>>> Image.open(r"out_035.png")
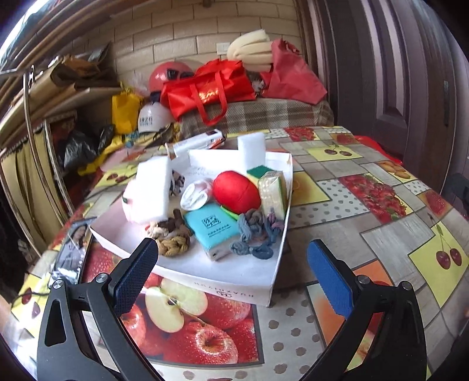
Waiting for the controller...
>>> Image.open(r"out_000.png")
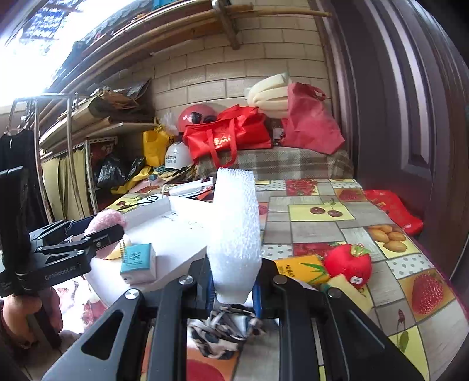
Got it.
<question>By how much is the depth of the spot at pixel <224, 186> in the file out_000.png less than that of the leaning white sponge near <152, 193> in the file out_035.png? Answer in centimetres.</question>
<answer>12.9cm</answer>
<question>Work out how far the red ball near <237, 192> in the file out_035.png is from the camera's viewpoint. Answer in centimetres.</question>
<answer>approx. 22.0cm</answer>
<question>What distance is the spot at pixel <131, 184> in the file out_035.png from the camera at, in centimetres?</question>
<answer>approx. 24.7cm</answer>
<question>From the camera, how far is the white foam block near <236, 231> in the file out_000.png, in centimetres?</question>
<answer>approx. 6.5cm</answer>
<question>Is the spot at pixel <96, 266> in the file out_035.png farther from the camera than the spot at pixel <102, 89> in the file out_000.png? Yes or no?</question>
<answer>no</answer>
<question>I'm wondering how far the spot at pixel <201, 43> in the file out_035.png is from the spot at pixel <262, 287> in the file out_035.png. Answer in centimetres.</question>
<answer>approx. 119.5cm</answer>
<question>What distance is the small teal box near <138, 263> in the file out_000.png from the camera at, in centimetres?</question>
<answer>approx. 22.3cm</answer>
